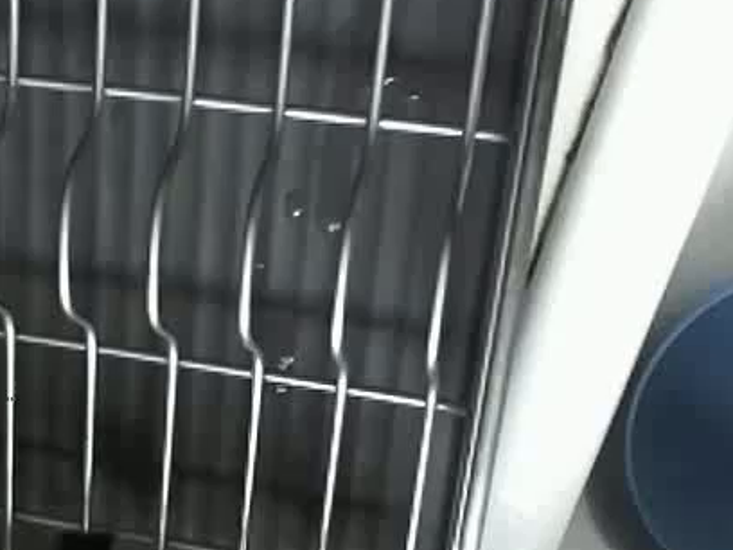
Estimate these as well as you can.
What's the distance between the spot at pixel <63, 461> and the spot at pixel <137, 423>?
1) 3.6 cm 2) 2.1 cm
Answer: 1
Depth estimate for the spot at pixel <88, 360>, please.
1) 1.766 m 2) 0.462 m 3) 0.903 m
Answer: 2
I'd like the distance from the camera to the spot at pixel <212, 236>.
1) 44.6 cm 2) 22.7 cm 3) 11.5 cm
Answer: 1
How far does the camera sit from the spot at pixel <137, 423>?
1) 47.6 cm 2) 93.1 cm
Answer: 1
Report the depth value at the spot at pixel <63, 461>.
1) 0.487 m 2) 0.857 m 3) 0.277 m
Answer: 1
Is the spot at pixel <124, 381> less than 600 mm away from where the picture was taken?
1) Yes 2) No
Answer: 1
